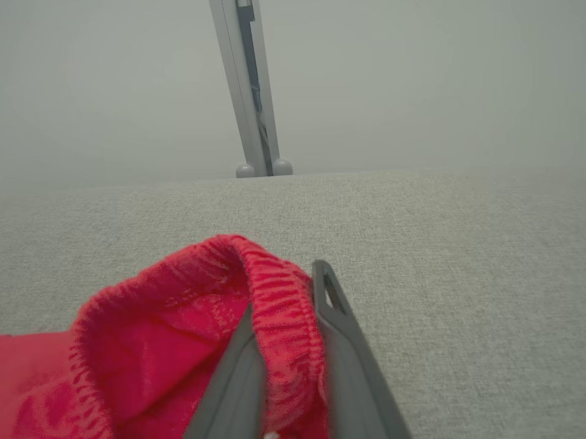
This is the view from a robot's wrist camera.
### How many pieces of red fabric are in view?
One

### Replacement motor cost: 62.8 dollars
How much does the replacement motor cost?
The replacement motor costs 62.8 dollars.

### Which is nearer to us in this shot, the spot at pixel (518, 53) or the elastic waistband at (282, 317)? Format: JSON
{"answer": "elastic waistband at (282, 317)"}

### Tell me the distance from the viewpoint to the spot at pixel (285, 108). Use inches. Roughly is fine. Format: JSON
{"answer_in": 22}

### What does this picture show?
A grey gripper is holding a bright red piece of cloth with a gathered edge, above a plain grey surface with a metal post standing at the back.

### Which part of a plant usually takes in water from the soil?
The roots

